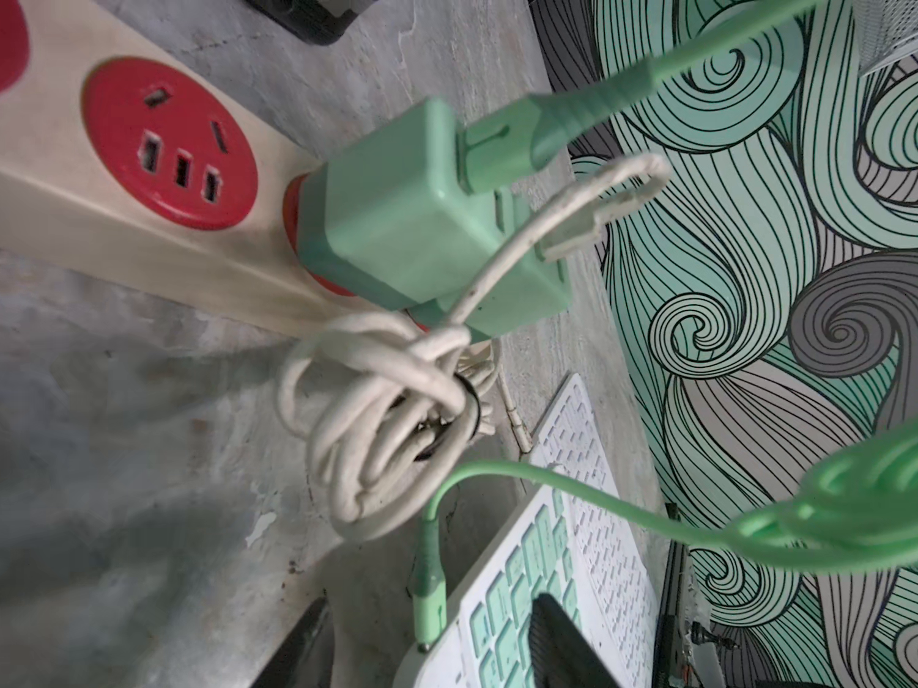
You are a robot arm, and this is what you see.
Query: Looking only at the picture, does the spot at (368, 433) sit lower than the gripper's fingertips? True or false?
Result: False.
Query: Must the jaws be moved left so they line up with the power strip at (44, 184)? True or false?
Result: True
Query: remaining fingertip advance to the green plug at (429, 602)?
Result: I'd say 0.011 metres.
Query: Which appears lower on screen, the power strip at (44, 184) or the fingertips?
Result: In the shot, the fingertips appear lower than the power strip at (44, 184).
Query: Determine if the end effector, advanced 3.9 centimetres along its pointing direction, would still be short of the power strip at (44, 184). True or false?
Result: False
